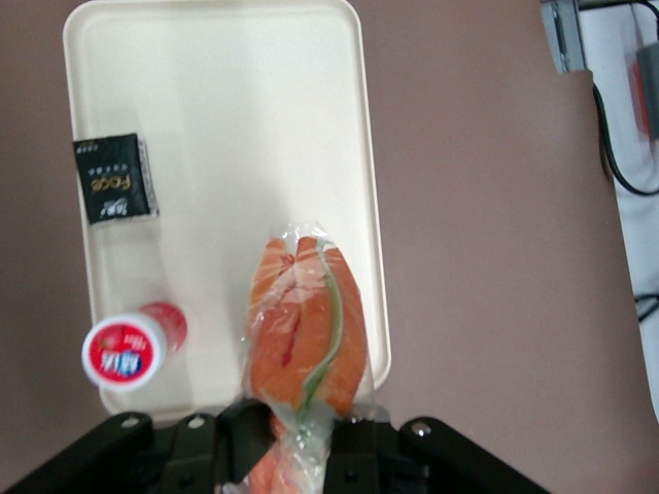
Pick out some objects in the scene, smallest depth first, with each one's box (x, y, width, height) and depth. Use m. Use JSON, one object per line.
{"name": "red bottle with white cap", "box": [81, 302, 106, 90], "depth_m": 0.285}
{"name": "black packet", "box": [73, 134, 85, 90], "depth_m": 0.333}
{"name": "white plastic tray", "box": [64, 0, 326, 420], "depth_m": 0.372}

